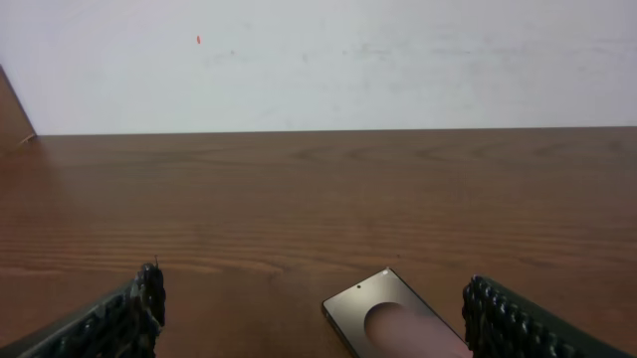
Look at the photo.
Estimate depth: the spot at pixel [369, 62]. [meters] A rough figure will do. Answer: 0.55 m
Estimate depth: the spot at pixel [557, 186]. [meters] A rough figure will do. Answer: 0.44 m
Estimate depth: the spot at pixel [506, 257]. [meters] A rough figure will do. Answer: 0.33 m
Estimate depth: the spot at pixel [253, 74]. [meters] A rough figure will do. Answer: 0.56 m
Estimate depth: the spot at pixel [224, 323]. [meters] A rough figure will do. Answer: 0.27 m
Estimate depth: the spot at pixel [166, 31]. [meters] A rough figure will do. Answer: 0.52 m
